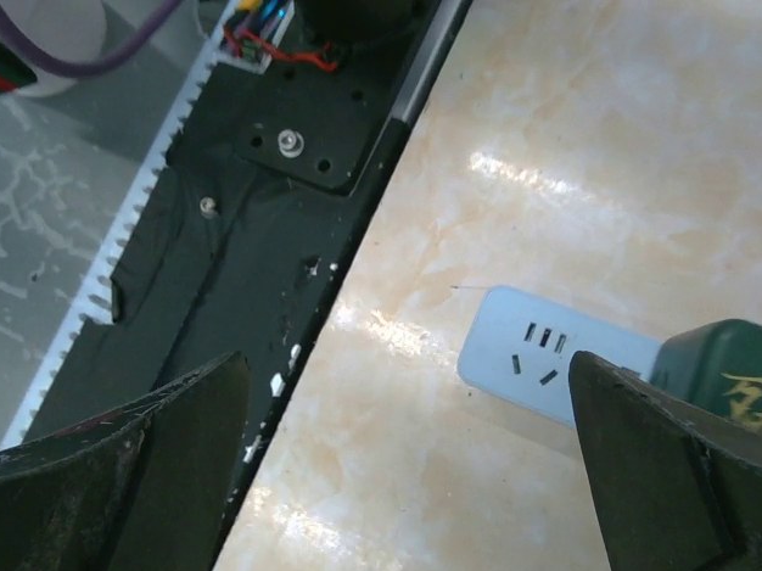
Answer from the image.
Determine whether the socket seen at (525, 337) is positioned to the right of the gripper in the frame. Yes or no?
Yes.
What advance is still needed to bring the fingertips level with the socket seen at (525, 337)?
Still 0.04 m.
